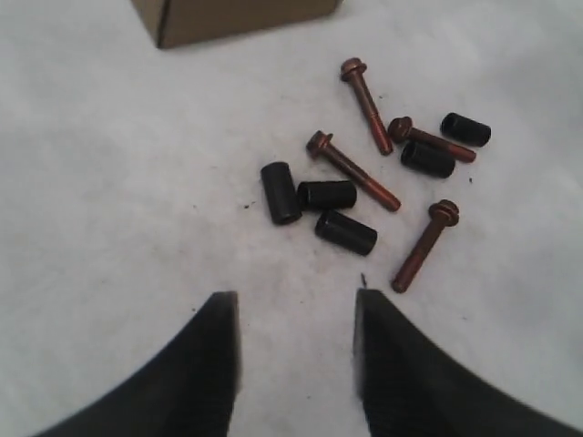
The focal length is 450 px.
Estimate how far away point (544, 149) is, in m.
0.338
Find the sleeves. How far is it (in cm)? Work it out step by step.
Location: (327, 193)
Opposite edges: (298, 196), (356, 195)
Apparent span = sqrt((356 - 298)^2 + (196 - 195)^2) = 58 px
Actual span: about 3.2 cm
Depth = focal length * actual span / apparent span = 450 * 3.2 / 58 = 24.8 cm
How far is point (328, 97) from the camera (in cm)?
27.6
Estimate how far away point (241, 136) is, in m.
0.242
